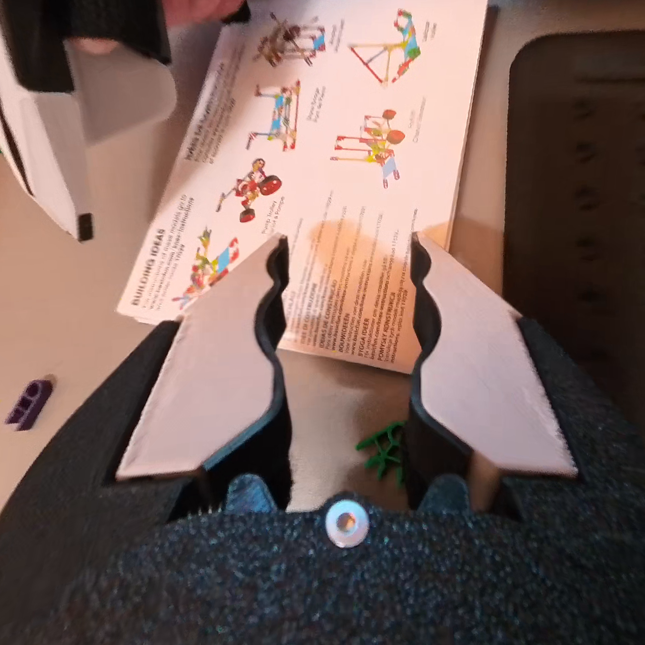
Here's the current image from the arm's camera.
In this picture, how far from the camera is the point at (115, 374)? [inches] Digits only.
3.3
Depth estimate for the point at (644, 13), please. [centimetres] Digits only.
16.2
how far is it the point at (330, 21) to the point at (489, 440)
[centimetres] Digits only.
22.2
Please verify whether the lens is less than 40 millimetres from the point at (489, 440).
No.
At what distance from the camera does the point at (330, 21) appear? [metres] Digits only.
0.189
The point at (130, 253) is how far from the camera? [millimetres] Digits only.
215
